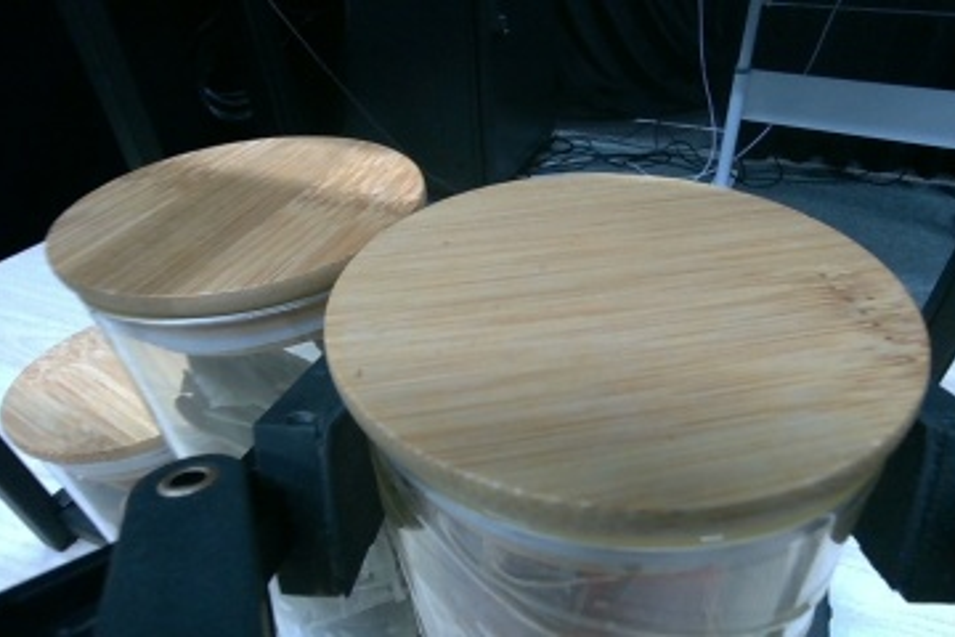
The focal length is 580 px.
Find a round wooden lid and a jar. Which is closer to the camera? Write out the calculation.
Round wooden lid: pixel (78, 420), depth ≈ 15.3 cm
Jar: pixel (200, 250), depth ≈ 10.0 cm
Depths: 10.0 < 15.3
Closer: jar
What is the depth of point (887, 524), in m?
0.075
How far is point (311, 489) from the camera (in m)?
0.068
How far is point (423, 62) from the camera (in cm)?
148.7
